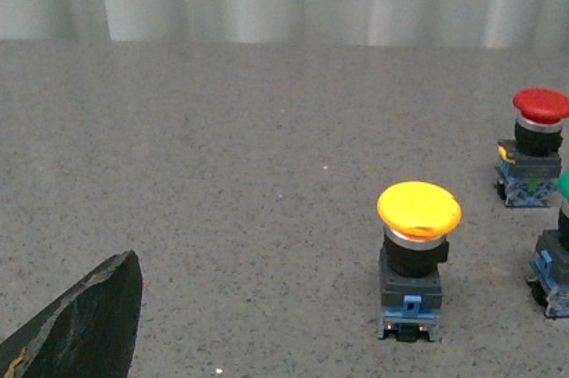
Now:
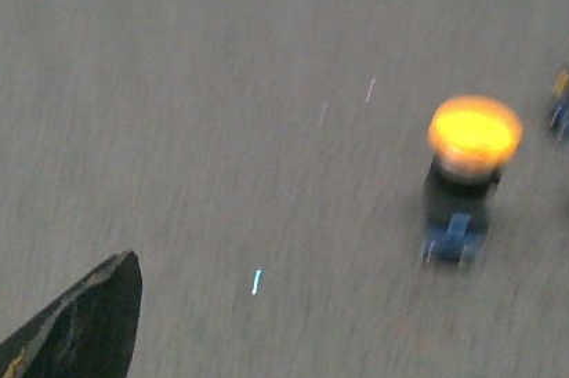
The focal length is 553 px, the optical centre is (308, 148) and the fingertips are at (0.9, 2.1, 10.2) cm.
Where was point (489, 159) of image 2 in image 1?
[434, 238]
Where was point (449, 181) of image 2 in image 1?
[399, 262]
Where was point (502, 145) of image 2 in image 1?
[443, 224]
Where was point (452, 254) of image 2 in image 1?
[409, 333]
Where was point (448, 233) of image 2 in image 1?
[402, 314]
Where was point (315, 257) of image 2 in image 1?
[276, 345]
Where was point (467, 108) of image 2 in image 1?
[409, 191]
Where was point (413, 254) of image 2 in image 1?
[372, 336]
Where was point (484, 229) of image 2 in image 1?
[437, 306]
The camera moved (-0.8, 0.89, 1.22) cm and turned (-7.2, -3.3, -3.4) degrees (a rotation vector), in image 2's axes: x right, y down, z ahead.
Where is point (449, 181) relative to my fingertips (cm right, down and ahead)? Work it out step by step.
In image 1: (399, 262)
Lens distortion: small
Corrected for the turn = (399, 262) rotated by (7.2, 3.3, 3.4) degrees = (425, 198)
Disparity in x = 425 - 449 = -24 px
Pixels from centre = 425 - 308 = 117 px
Depth = (focal length * move right - pixels from centre * move ahead) / disparity = (553 * (-0.8) - 117 * 1.22) / (-24) = (-442.4 - 142.74) / (-24) = -585.14 / (-24) = 24.4 cm
Right of the camera = (x - centre x) * depth / focal length = (449 - 308) * 24.4 / 553 = 6.2 cm
Down from the camera = (y - centre y) * depth / focal length = (181 - 148) * 24.4 / 553 = 1.5 cm
Offset = (right, down, depth) - fingertips = (6.2, 1.5, 24.4) - (0.9, 2.1, 10.2) = (5.3, -0.6, 14.2) cm
Between the fingers? no
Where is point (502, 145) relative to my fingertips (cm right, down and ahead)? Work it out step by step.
In image 1: (443, 224)
Lens distortion: small
Corrected for the turn = (443, 224) rotated by (7.2, 3.3, 3.4) degrees = (473, 164)
Disparity in x = 473 - 502 = -29 px
Pixels from centre = 473 - 308 = 165 px
Depth = (focal length * move right - pixels from centre * move ahead) / disparity = (553 * (-0.8) - 165 * 1.22) / (-29) = (-442.4 - 201.3) / (-29) = -643.7 / (-29) = 22.2 cm
Right of the camera = (x - centre x) * depth / focal length = (502 - 308) * 22.2 / 553 = 7.8 cm
Down from the camera = (y - centre y) * depth / focal length = (145 - 148) * 22.2 / 553 = -0.1 cm
Offset = (right, down, depth) - fingertips = (7.8, -0.1, 22.2) - (0.9, 2.1, 10.2) = (6.9, -2.2, 12.0) cm
Between the fingers? no
